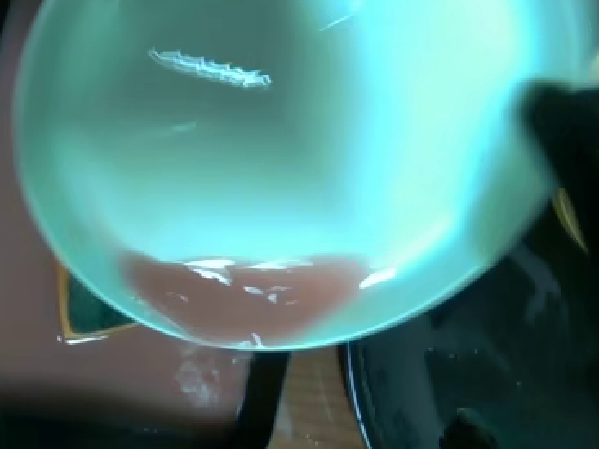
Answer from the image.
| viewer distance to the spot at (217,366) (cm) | 29.9 |
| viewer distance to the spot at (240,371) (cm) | 30.5 |
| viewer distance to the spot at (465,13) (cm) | 19.3 |
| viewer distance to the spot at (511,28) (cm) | 19.4 |
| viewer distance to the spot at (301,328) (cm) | 19.9 |
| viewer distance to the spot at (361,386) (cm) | 33.4 |
